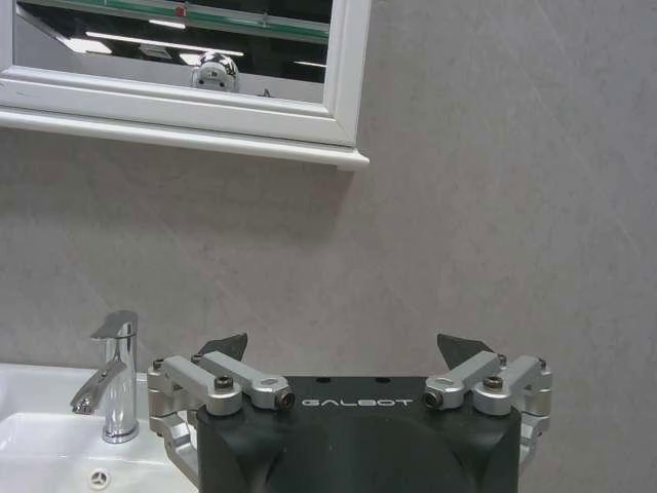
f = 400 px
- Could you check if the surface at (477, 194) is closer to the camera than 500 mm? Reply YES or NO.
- NO
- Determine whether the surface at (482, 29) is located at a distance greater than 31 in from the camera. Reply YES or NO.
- NO
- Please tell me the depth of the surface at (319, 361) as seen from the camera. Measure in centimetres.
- The camera is 67.4 cm from the surface at (319, 361).
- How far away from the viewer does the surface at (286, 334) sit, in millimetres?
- Roughly 664 mm.
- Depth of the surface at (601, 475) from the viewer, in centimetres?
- The camera is 73.4 cm from the surface at (601, 475).
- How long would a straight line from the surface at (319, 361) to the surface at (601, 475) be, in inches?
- About 22.6 in.
